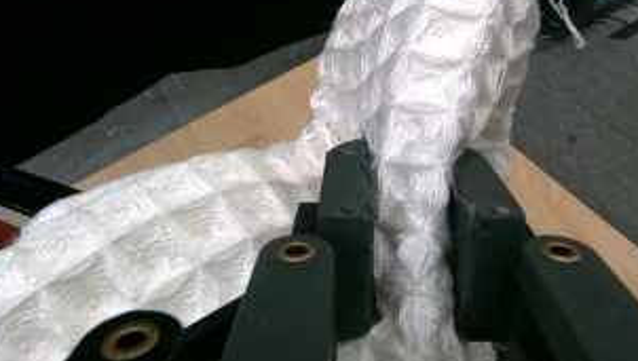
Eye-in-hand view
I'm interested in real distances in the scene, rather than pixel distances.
Measured point to point, the spot at pixel (531, 96) and the spot at pixel (527, 264) are one hundred forty-two centimetres apart.
The estimated distance from the spot at pixel (533, 68) to the spot at pixel (129, 273) is one hundred fifty-one centimetres.
Along the camera's viewing axis, the spot at pixel (104, 131) is one hundred thirty-eight centimetres out.
Between the spot at pixel (531, 96) and the spot at pixel (186, 269), the object deeper in the scene is the spot at pixel (531, 96).
From the lens, the spot at pixel (533, 68) is about one hundred thirty-eight centimetres away.
Looking at the spot at pixel (527, 264) and the spot at pixel (129, 273), the one further back is the spot at pixel (129, 273).
Along the camera's viewing axis, the spot at pixel (385, 191) is nine centimetres out.
The direct distance between the spot at pixel (104, 131) and the spot at pixel (186, 269) works out to one hundred forty-one centimetres.
